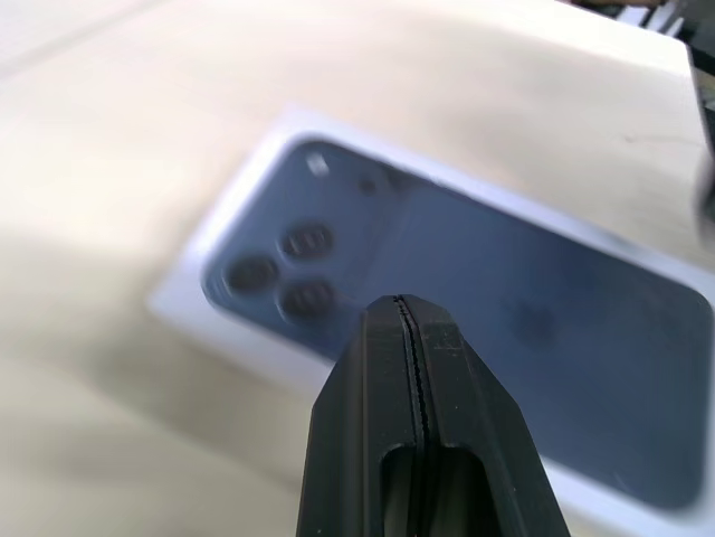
1. What is the depth value of the spot at pixel [257, 197]?
Around 16.0 centimetres.
2. the camera and the spot at pixel [532, 451] less than 3.5 centimetres apart?
Nope
3. Let me know the depth of the spot at pixel [139, 415].
Close to 11.6 centimetres.
4. I want to know how far the spot at pixel [129, 396] is from the camera.
That's 11.8 centimetres.
5. I'm checking: the spot at pixel [373, 408] further than 3 centimetres from the camera?
Yep
6. how far apart the spot at pixel [373, 408] and the spot at pixel [257, 197]
roughly 11.6 centimetres
7. Please report the distance between the lens and the spot at pixel [458, 191].
Around 17.3 centimetres.
8. Need depth of the spot at pixel [230, 222] from the camera.
Its depth is about 15.3 centimetres.
